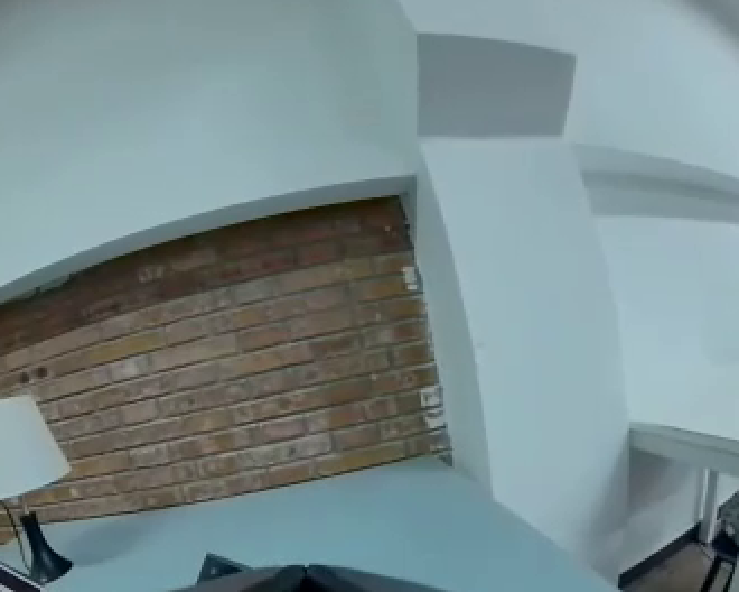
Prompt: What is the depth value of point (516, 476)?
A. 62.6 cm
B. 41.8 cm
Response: A. 62.6 cm

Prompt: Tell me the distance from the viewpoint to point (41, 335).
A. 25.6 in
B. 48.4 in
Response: A. 25.6 in

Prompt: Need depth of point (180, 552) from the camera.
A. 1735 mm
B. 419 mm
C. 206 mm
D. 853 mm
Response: B. 419 mm

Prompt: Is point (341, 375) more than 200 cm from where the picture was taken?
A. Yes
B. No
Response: B. No

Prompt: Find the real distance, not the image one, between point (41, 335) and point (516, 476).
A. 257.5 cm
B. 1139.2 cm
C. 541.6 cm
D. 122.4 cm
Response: D. 122.4 cm

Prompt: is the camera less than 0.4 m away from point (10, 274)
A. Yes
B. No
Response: B. No

